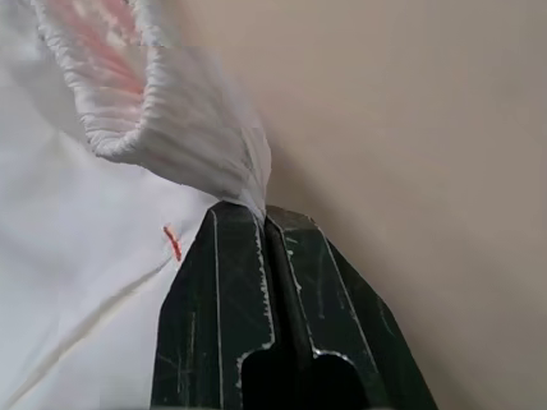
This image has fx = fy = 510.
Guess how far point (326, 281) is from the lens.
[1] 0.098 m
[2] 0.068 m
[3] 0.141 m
2
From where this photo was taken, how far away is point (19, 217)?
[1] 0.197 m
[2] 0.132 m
1
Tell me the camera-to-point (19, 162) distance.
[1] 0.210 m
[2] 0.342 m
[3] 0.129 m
1
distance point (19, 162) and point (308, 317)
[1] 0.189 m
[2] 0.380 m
1
